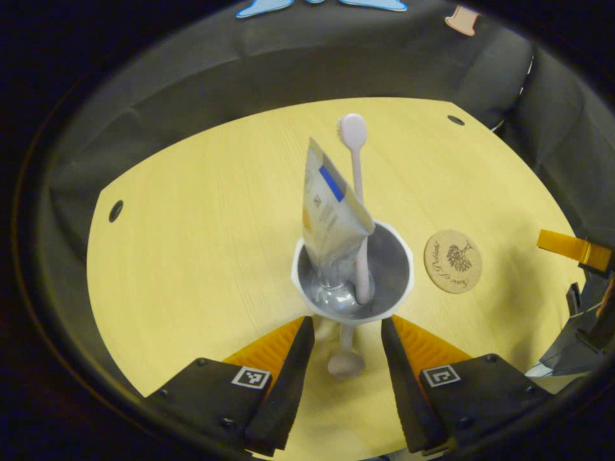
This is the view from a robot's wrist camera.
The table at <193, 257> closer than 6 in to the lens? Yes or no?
no

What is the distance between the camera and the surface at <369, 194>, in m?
about 0.276 m

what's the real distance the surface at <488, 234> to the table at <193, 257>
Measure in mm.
about 446 mm

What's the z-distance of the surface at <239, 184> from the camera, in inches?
about 12.2 in

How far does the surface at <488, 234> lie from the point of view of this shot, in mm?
about 224 mm

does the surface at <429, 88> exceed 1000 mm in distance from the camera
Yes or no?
no

